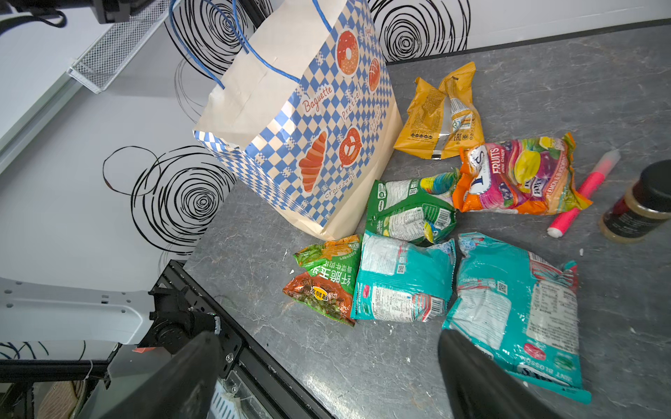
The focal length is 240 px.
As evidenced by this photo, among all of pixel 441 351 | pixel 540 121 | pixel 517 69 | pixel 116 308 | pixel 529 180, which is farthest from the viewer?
pixel 517 69

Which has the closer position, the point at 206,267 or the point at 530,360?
the point at 530,360

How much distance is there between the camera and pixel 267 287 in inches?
19.34

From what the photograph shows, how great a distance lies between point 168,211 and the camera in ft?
2.213

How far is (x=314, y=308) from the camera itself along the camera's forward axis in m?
0.385

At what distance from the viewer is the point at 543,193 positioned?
0.989 ft

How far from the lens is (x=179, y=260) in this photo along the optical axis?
0.722m

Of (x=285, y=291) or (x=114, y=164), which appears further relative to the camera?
(x=114, y=164)

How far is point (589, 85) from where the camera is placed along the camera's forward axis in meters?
0.372

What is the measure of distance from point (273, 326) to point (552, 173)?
48.9cm

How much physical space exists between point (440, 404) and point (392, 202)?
26.6 cm

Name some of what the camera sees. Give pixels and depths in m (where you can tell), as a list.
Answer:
- small dark-lidded jar (639, 207)
- mustard-yellow packet (439, 116): 0.428 m
- red marker pen (594, 182): 0.303 m
- multicoloured packet (516, 177): 0.333 m
- teal plastic packet (516, 311): 0.264 m
- green packet (410, 210): 0.359 m

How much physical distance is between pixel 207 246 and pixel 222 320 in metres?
0.225

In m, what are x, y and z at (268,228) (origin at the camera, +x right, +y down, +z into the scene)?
(-0.145, 0.047, 0.570)

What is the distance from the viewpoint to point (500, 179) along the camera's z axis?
0.324 meters

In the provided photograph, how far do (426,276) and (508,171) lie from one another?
189 mm

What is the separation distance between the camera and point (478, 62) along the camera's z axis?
49.7 cm

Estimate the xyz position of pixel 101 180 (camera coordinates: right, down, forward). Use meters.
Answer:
(-0.538, -0.062, 0.557)
